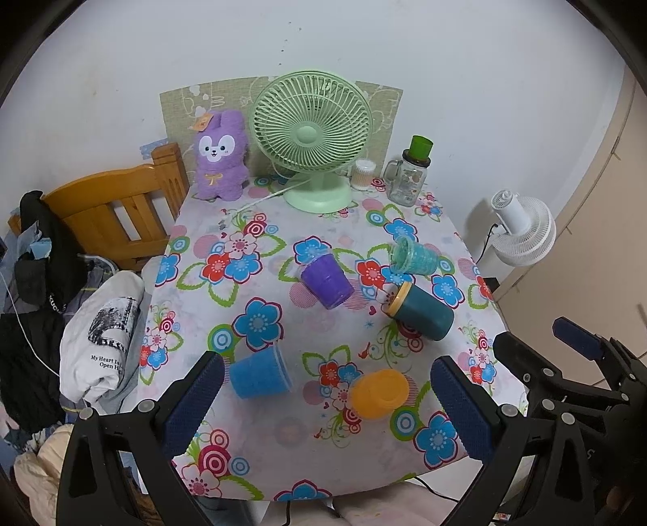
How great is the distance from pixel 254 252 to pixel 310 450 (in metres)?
0.369

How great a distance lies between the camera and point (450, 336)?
1.357 feet

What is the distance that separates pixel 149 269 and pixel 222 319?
0.443 metres

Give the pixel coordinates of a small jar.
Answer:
(362, 174)

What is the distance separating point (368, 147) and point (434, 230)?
0.287 meters

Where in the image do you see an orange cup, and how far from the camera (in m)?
(378, 393), 0.274 m

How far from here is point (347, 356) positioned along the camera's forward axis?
379 millimetres

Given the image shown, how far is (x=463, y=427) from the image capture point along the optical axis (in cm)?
7.1

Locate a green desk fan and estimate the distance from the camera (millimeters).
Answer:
(311,137), 365 millimeters

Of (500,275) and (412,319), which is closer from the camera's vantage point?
(412,319)

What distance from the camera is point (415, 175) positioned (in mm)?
535

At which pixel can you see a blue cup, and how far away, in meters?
(261,373), 0.290 meters

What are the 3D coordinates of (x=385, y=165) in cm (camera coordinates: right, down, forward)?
(17.6, -34.3, 65.9)

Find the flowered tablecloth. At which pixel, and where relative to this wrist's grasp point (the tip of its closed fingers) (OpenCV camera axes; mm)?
[242,226], offset (-183, -157, 386)

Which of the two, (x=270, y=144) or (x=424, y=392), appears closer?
(x=424, y=392)

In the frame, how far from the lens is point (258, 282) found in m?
0.439

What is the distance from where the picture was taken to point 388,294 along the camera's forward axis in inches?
17.83

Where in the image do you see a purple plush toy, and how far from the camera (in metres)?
[221, 161], 0.482 metres

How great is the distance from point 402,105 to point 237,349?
67.1 centimetres

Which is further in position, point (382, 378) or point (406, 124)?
point (406, 124)

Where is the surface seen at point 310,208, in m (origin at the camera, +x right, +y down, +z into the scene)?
(-0.035, -0.171, 0.558)

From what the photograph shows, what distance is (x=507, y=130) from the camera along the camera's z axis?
540 mm

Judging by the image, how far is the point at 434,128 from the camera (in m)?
0.558
